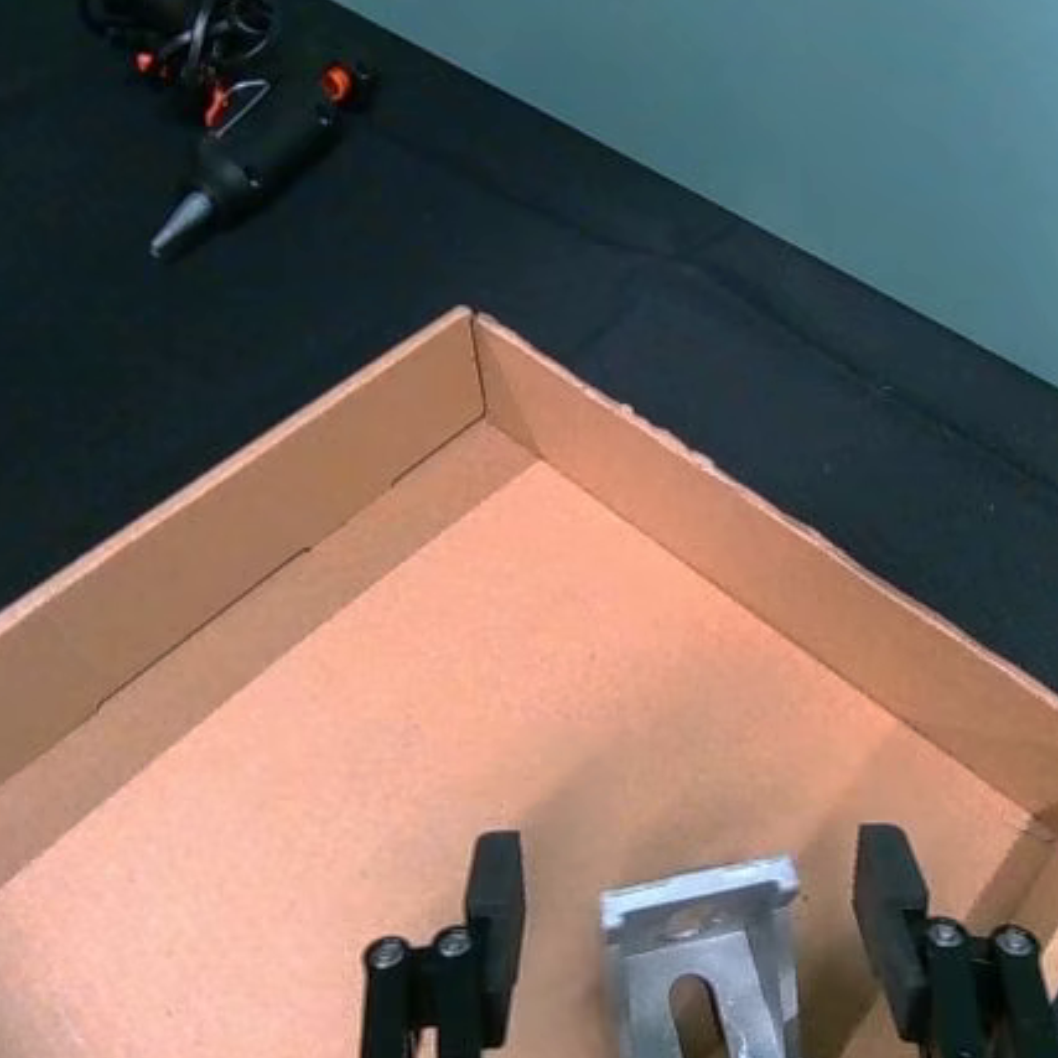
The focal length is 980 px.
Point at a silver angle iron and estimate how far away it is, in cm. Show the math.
Position in the image: (695, 982)
Edge pixels: (609, 968), (794, 958)
Size in the image = √((794 − 609)² + (968 − 958)²) = 185 px
Physical size ≈ 3.5 cm
Depth = focal length × physical size / size in the image = 980 × 3.5 / 185 = 18.5 cm
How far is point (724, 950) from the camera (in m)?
0.20
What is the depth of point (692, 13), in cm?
64.8
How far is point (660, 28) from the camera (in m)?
0.68
